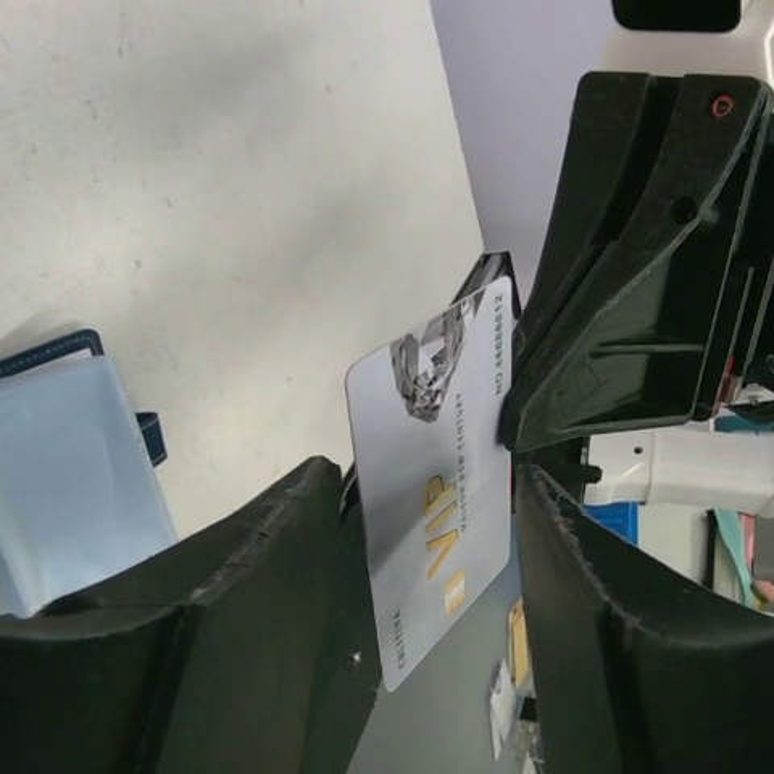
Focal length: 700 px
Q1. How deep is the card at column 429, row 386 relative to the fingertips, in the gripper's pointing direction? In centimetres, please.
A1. 1.2 cm

